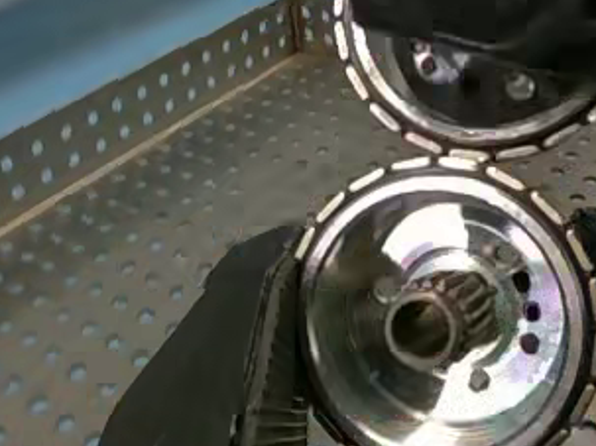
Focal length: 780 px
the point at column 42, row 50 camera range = 21 inches
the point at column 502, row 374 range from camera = 4 inches
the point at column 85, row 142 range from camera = 15 inches
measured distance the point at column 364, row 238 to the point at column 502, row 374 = 1 inch
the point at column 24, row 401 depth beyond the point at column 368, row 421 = 7 inches
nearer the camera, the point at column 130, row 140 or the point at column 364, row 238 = the point at column 364, row 238
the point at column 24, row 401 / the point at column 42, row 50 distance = 13 inches
